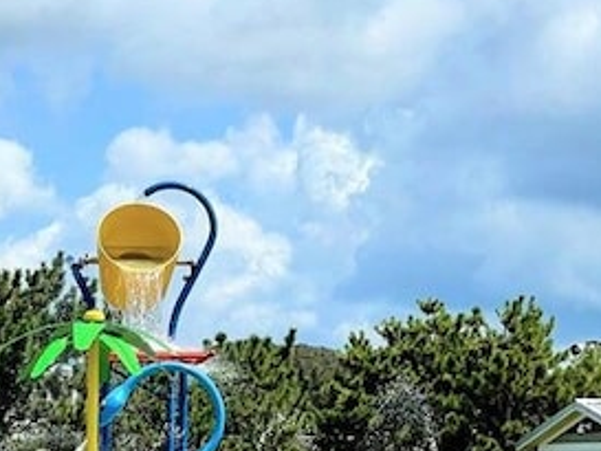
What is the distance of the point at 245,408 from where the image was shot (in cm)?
4244

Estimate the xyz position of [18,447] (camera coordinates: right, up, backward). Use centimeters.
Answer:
(-511, -404, -3646)

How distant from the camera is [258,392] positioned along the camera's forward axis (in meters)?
43.3

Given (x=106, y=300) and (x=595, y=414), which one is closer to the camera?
(x=106, y=300)

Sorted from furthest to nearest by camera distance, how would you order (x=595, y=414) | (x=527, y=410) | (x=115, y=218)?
(x=527, y=410) → (x=595, y=414) → (x=115, y=218)

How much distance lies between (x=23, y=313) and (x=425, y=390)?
36.8 ft

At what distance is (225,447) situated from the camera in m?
40.4

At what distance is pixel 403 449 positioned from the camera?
4634 cm

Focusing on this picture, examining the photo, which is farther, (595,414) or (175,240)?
(595,414)

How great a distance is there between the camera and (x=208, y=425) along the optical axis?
131 ft

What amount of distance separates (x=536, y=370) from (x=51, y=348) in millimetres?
21423

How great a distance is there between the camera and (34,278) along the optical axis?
1441 inches

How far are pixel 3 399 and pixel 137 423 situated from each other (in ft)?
8.04

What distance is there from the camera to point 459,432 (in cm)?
4215

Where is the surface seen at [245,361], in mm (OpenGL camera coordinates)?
(-1210, -3004, -44006)

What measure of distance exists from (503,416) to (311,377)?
40.8 feet

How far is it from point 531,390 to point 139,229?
62.7 feet

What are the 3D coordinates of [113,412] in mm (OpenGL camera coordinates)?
(-2148, -2151, -23028)

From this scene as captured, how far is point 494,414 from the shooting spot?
42129 millimetres

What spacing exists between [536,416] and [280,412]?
18.0 ft

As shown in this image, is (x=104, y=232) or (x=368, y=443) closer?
(x=104, y=232)

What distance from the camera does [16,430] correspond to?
36478mm

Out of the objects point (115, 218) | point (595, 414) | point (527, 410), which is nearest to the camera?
point (115, 218)
